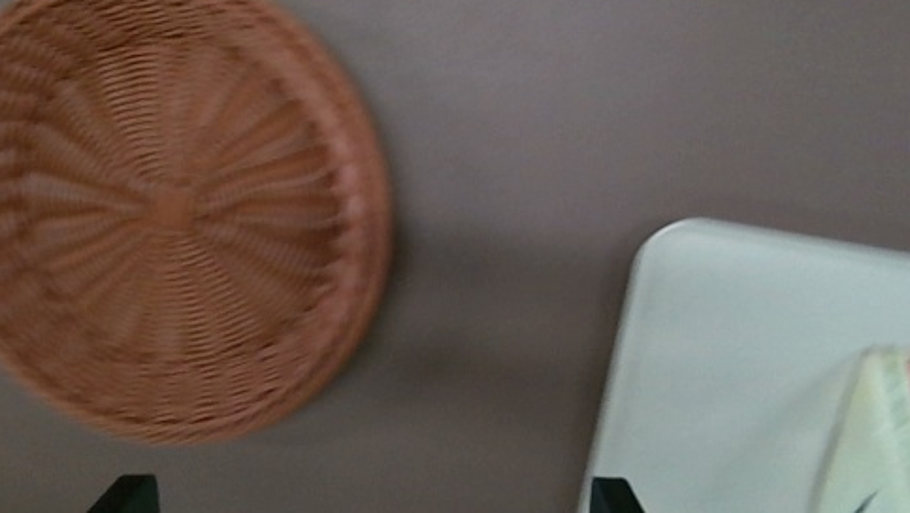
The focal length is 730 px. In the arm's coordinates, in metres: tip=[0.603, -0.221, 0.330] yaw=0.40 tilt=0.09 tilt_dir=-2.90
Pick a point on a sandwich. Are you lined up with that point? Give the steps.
Sandwich: pixel (905, 472)
Spot straight below the gripper: (457, 257)
Error right in the picture: about 0.289 m
Error up in the picture: about -0.135 m
Picture right, in the arm's axes = (cos(yaw), sin(yaw)) = (cos(0.40), sin(0.40)) = (0.921, 0.389)
Picture up, in the arm's axes = (-sin(yaw), cos(yaw)) = (-0.389, 0.921)
Move = error right * picture right + error up * picture up = 0.289 * (0.921, 0.389) + (-0.135) * (-0.389, 0.921) = (0.319, -0.012) m
Target = tip + move = (0.603, -0.221) + (0.319, -0.012) = (0.922, -0.233) m
Length of the move = sqrt(0.319^2 + (-0.012)^2) = 0.319 m
Lined up (within 0.02 m)? 0.319 >= 0.02, so no
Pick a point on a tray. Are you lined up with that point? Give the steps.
Tray: pixel (731, 357)
Spot straight below the gripper: (457, 257)
Error right in the picture: about 0.180 m
Error up in the picture: about -0.065 m
Picture right, in the arm's axes = (cos(yaw), sin(yaw)) = (cos(0.40), sin(0.40)) = (0.921, 0.389)
Picture up, in the arm's axes = (-sin(yaw), cos(yaw)) = (-0.389, 0.921)
Move = error right * picture right + error up * picture up = 0.180 * (0.921, 0.389) + (-0.065) * (-0.389, 0.921) = (0.191, 0.010) m
Target = tip + move = (0.603, -0.221) + (0.191, 0.010) = (0.794, -0.211) m
Length of the move = sqrt(0.191^2 + 0.010^2) = 0.191 m
Lined up (within 0.02 m)? 0.191 >= 0.02, so no
